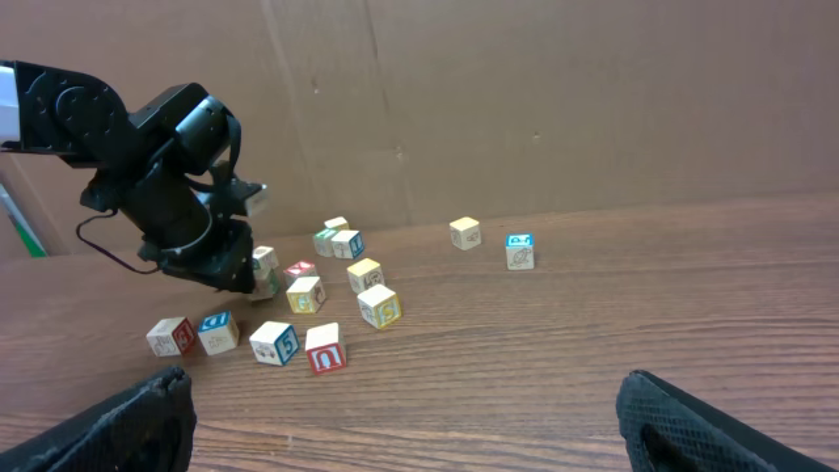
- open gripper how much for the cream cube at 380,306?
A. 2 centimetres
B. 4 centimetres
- B.
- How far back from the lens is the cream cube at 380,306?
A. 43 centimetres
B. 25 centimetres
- A.
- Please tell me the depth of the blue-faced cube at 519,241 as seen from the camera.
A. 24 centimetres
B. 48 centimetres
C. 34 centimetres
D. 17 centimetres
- B.
